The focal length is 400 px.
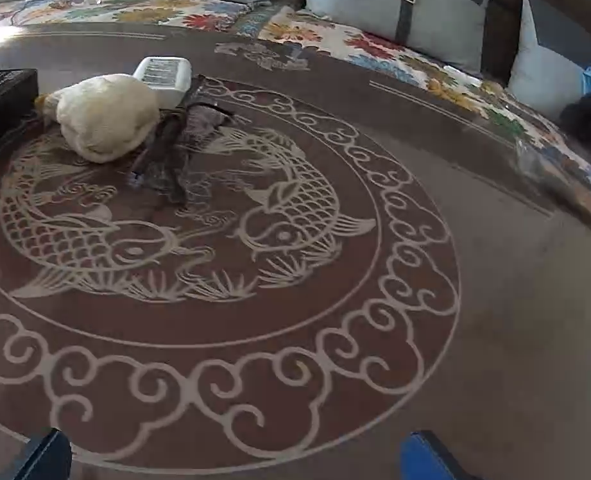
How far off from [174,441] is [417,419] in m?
0.10

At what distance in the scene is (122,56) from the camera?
37.6 centimetres

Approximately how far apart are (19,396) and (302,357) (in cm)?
11.8

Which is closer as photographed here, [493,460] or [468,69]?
[493,460]

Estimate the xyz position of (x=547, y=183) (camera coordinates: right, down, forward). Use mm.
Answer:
(303, -82, 402)

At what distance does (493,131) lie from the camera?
1.563ft

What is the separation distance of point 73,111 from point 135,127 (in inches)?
1.58

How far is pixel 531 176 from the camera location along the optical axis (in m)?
0.40

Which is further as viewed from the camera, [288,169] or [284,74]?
[284,74]

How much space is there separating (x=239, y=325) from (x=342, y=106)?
274 millimetres

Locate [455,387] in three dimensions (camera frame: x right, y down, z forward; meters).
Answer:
(0.080, 0.066, 0.171)

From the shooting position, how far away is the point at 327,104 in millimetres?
365

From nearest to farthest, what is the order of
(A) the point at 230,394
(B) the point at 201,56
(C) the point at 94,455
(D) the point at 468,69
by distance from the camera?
(C) the point at 94,455 < (A) the point at 230,394 < (B) the point at 201,56 < (D) the point at 468,69

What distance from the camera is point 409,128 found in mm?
377

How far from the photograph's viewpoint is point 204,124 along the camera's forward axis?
28.4cm

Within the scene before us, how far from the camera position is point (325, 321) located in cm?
17.8

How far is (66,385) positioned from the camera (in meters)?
0.12

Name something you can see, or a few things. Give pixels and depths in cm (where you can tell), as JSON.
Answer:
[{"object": "brown glass table", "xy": [226, 391]}, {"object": "white remote", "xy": [165, 74], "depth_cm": 30.7}, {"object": "cream cloth pouch", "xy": [106, 117], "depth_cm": 20.5}]
